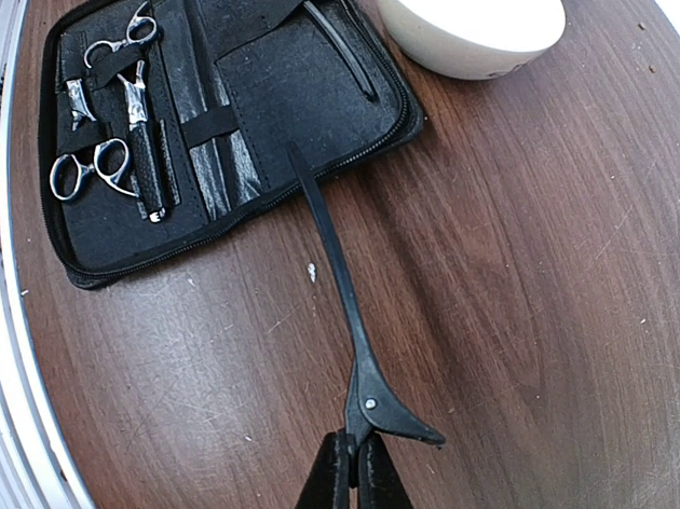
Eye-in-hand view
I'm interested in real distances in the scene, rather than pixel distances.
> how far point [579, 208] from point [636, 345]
109 mm
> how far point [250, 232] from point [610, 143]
262 mm
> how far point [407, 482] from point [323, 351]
89 mm
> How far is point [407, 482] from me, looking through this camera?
172 mm
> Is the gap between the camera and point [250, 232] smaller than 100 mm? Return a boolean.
False
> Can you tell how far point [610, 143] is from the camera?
216 mm
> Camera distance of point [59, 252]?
167 mm
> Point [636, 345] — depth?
194 mm
